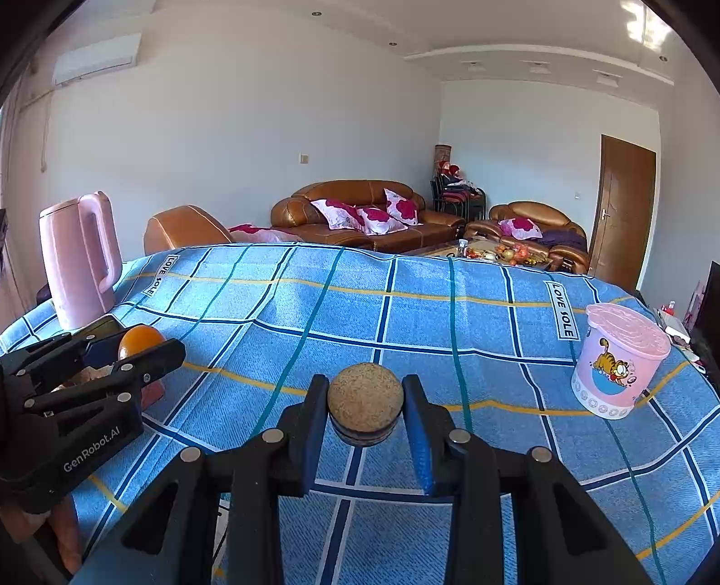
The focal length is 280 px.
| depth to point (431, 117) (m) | 3.68 |
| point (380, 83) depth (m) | 2.85 |
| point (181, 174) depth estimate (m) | 1.80 |
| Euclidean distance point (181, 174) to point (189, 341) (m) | 2.23 |
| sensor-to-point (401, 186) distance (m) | 3.29 |
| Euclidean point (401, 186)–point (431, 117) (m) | 1.62 |
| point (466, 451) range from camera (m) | 0.06 |
